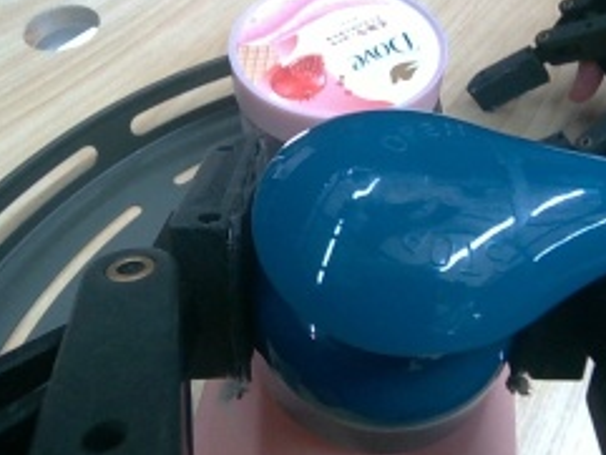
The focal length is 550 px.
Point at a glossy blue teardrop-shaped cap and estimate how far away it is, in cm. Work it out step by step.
Position in the image: (436, 237)
Edges: (255, 197), (595, 278)
Apparent size = √((595 − 255)² + (278 − 197)²) = 350 px
Actual size ≈ 4.6 cm
Distance from the camera = focal length × actual size ÷ apparent size = 550 × 4.6 ÷ 350 = 7.2 cm
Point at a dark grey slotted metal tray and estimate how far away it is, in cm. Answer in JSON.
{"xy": [33, 224], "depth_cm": 25.6}
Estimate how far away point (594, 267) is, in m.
0.070
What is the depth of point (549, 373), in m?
0.083
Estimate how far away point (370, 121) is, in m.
0.080
